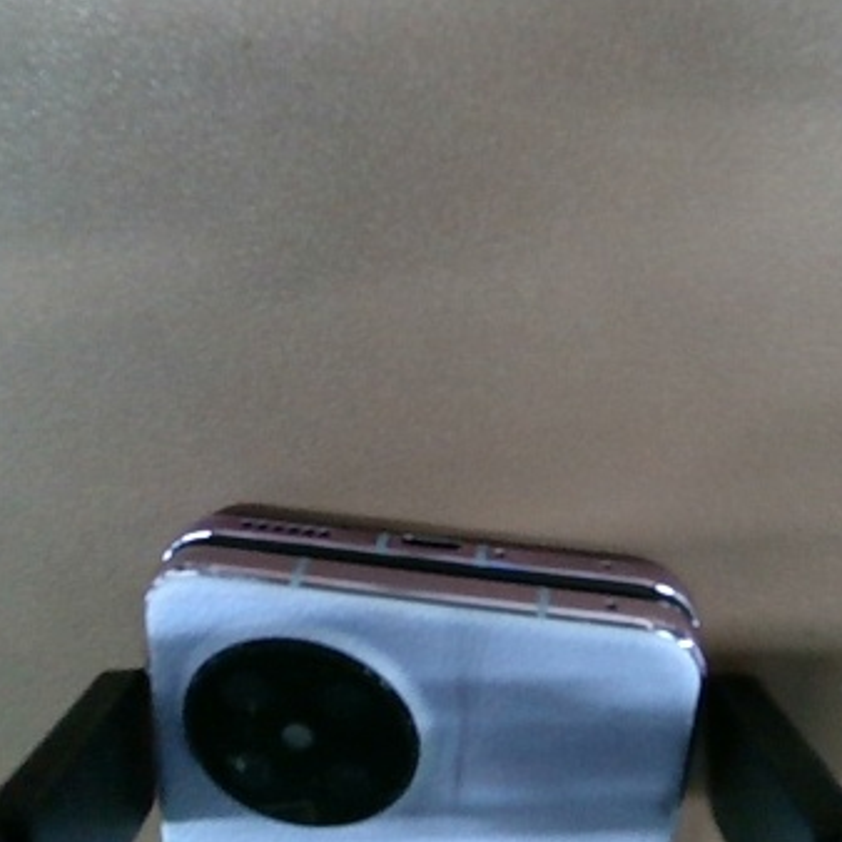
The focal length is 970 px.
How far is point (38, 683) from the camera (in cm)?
15.4
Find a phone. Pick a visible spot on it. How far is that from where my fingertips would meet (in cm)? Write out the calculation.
Where the fingertips would meet: at (433, 683), depth ~ 16.4 cm
Phone: at (422, 726), depth ~ 12.8 cm
Forward = object depth - fingertip depth = 12.8 - 16.4 = -3.6 cm
Right of the fingertips ~ 0.1 cm
Down from the fingertips ~ -0.7 cm
Distance = sqrt(forward**2 + right**2 + down**2) = sqrt((-3.6)**2 + 0.1**2 + (-0.7)**2) = 3.7 cm
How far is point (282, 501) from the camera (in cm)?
13.7
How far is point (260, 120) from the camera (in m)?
0.12
